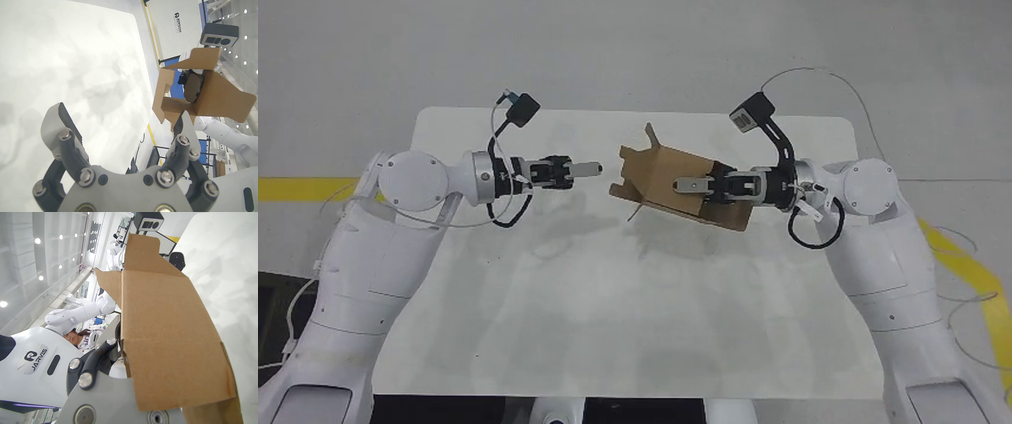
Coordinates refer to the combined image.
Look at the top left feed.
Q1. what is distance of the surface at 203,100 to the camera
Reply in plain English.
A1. The distance between the lens and the surface at 203,100 is 17.0 cm.

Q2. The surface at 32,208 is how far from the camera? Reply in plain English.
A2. The surface at 32,208 has a depth from the camera of 16.2 cm.

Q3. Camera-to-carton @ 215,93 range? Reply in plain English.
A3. The image puts the carton @ 215,93 at a depth of 15.4 cm.

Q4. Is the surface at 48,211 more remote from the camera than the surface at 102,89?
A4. No.

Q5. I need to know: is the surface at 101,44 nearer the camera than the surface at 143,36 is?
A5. Yes.

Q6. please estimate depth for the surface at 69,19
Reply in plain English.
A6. Looking through the camera, the surface at 69,19 is about 24.3 cm away.

